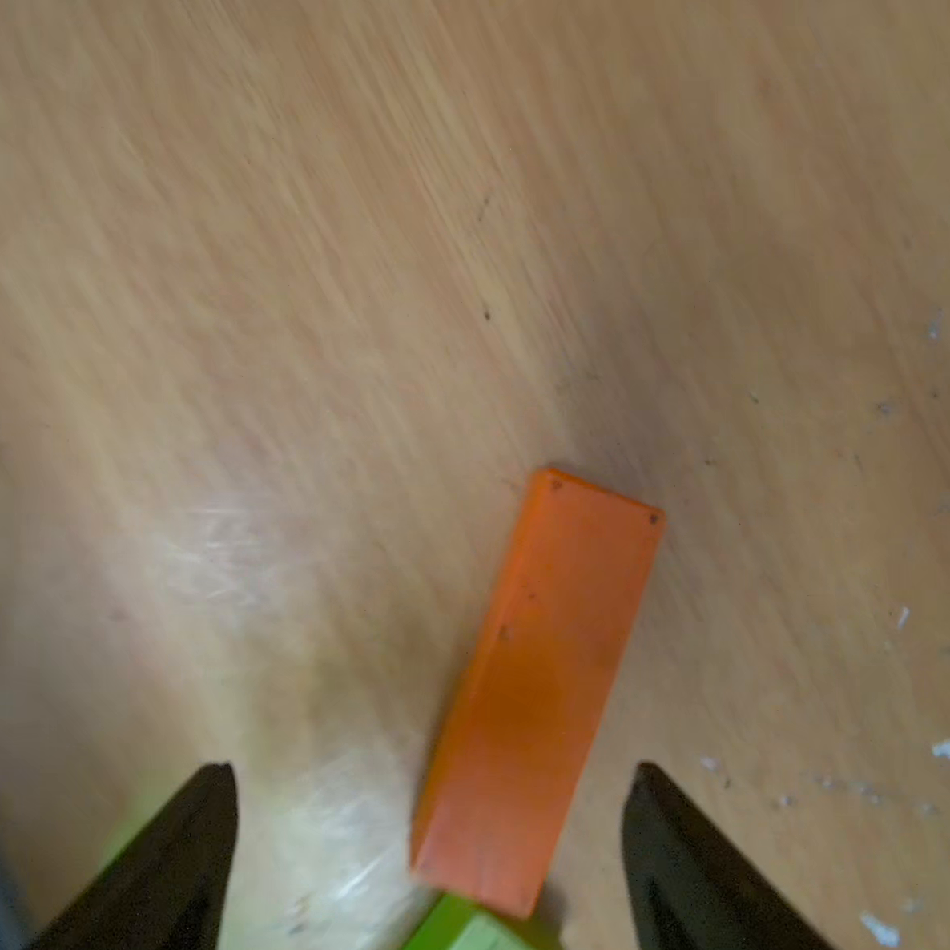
Input: I'm trying to aim at the green building block @ (460, 932) — tell me the sideways and up/down shift.
Output: 1 centimeter to the right / 5 centimeters down
Input: The gripper tips — how far from the orange block @ (524, 718)?
Output: about 3 centimeters
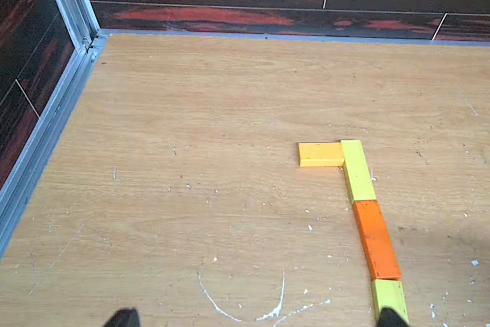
Input: The gripper tips — how far from the orange block @ (377, 247)?
Output: about 33 centimeters
